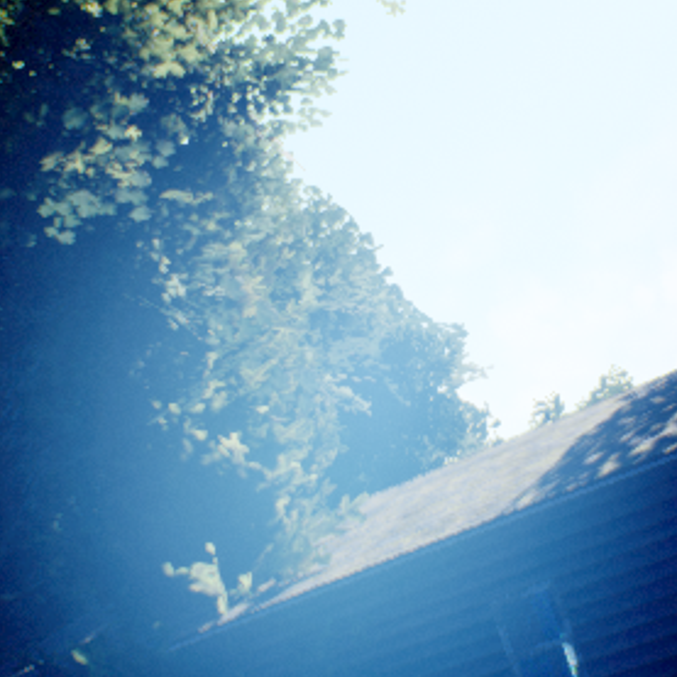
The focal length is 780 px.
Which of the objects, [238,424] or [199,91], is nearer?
[238,424]

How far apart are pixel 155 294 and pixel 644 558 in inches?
356

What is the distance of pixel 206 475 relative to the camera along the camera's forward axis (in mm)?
14142

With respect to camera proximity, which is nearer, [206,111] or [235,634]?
[235,634]

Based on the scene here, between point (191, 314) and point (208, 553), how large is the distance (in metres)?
4.15

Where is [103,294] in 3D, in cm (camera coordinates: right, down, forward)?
(-368, -72, 1294)

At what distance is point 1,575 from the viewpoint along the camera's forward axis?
56.7ft

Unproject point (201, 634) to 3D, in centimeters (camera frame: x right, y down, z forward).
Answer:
(-201, 445, 1220)

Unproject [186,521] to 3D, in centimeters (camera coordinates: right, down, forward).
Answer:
(-253, 312, 1382)

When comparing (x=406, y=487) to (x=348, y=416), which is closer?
(x=406, y=487)

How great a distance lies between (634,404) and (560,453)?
2.31 meters

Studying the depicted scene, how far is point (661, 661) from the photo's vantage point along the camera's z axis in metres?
10.0

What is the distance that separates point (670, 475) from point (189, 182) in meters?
10.7

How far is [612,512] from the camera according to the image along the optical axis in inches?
423

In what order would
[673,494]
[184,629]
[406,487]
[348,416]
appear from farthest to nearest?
[348,416]
[406,487]
[184,629]
[673,494]

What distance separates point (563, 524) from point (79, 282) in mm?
8700

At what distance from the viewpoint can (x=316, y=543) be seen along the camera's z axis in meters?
15.1

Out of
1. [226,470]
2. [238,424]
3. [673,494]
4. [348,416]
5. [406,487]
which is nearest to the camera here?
[673,494]

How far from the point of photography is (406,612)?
11940 mm

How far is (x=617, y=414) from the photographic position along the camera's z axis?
13.6m

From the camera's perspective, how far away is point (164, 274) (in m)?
14.1

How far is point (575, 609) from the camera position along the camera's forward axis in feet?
35.2

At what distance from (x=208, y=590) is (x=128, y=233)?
5.97 m
